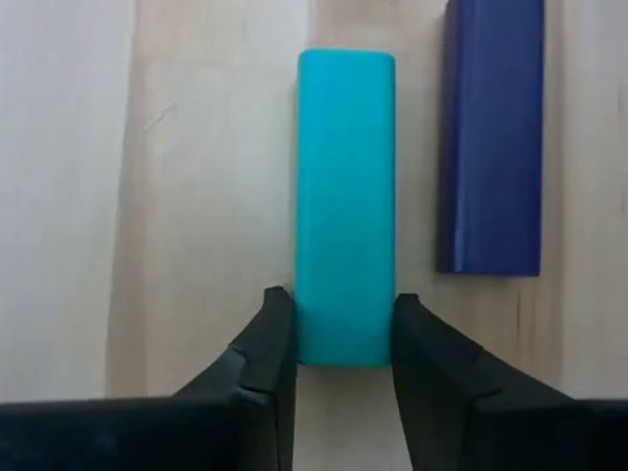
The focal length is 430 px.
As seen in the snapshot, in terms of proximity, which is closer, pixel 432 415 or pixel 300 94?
pixel 432 415

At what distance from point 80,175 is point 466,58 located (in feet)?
0.34

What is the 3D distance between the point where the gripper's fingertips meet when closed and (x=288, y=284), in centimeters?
1.7

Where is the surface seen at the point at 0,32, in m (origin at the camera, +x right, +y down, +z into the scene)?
(-0.079, -0.051, 0.105)

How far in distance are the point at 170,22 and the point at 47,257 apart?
6.8 centimetres

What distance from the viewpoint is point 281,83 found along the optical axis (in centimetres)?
11.4

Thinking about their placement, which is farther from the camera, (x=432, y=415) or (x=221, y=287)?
(x=221, y=287)

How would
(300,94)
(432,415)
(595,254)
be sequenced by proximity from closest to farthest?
(432,415) → (300,94) → (595,254)

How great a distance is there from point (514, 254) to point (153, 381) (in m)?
0.10

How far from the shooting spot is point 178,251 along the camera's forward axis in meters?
0.11

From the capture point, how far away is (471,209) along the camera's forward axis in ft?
0.34

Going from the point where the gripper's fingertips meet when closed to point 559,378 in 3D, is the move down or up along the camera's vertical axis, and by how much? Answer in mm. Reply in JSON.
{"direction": "down", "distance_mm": 21}

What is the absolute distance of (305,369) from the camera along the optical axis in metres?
0.11

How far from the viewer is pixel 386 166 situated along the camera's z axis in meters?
0.10

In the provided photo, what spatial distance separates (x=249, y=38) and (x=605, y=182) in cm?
11.0

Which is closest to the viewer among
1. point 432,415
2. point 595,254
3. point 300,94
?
point 432,415

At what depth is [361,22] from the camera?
0.385ft

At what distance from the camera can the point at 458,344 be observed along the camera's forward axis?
77mm

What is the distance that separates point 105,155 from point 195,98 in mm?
27

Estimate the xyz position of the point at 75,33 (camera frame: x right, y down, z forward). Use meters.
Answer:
(-0.061, -0.052, 0.107)

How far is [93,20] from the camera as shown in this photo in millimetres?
108

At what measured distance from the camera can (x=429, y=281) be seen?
0.381 feet

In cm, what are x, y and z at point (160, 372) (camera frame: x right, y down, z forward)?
(-3.9, 3.5, 10.6)

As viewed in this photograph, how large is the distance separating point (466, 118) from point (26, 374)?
0.414ft

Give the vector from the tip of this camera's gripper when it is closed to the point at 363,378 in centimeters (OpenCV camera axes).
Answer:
(0.4, 1.8, 0.3)

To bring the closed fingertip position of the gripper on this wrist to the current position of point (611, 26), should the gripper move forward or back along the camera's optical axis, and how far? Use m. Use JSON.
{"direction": "forward", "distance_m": 0.018}
